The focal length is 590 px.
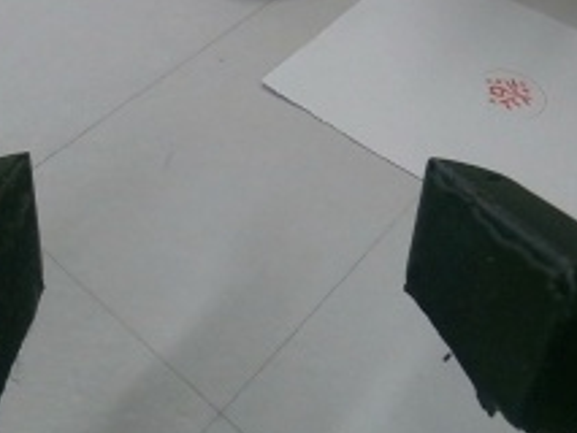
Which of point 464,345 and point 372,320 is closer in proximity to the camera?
point 464,345

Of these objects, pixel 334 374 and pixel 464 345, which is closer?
pixel 464 345

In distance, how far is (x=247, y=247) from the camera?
16.7 cm

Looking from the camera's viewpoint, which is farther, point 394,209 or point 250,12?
point 250,12

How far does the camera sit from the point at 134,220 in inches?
6.53

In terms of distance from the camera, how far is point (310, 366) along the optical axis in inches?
5.86

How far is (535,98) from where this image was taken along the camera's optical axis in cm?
22.0

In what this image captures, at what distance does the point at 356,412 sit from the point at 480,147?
0.331 feet

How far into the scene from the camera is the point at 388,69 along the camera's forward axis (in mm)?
219

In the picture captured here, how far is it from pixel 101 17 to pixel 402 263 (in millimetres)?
141

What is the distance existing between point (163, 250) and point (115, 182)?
0.093 feet

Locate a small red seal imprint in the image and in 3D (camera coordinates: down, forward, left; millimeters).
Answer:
(510,93), at (-42, 220, -74)

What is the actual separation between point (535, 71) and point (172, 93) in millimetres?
129

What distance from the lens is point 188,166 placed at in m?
0.18

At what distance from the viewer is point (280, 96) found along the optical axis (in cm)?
20.4

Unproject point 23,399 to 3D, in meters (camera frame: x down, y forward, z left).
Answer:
(0.044, 0.131, 0.063)

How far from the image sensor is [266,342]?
151 millimetres

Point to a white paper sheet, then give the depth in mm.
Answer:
(562, 158), 205 mm

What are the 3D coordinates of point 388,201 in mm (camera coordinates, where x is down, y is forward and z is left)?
(-4, 184, -29)
